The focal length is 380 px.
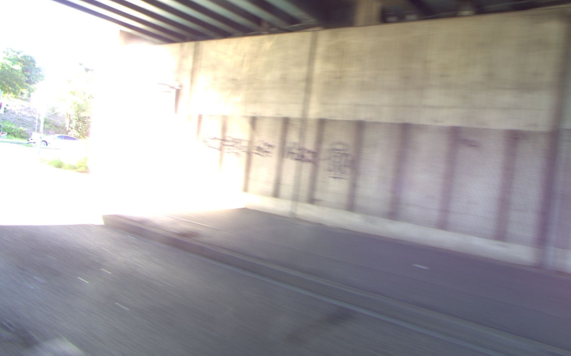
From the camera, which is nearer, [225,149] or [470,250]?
[470,250]

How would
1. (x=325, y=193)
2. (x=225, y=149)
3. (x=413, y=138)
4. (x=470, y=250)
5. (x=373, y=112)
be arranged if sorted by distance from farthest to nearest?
(x=225, y=149)
(x=325, y=193)
(x=373, y=112)
(x=413, y=138)
(x=470, y=250)

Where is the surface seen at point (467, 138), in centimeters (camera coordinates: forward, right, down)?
(717, 358, -74)

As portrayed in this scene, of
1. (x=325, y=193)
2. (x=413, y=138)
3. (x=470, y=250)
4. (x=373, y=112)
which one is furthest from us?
(x=325, y=193)

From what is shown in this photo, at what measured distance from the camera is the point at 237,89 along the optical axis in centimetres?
1080

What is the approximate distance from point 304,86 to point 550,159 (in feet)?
18.3

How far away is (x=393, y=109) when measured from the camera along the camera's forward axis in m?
8.08

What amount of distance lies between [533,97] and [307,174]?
16.6 feet

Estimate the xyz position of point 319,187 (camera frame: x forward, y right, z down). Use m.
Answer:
(9.10, 0.83, 0.22)

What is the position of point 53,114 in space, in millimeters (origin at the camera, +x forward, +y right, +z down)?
(59745, -34247, -9100)

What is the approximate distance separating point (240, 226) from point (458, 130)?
4746mm

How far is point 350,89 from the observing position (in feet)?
28.6

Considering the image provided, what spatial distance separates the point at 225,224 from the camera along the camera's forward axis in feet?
26.2

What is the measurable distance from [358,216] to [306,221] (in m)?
1.39

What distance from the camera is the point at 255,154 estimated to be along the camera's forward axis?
1028cm

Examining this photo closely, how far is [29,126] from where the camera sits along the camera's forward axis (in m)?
55.1

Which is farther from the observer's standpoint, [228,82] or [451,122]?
[228,82]

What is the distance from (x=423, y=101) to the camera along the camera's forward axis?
7.70 m

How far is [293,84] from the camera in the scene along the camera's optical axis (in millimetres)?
9673

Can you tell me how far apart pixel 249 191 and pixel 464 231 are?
218 inches

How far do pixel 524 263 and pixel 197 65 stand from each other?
394 inches

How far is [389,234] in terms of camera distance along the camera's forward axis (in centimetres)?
801

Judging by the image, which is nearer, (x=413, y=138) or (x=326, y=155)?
(x=413, y=138)
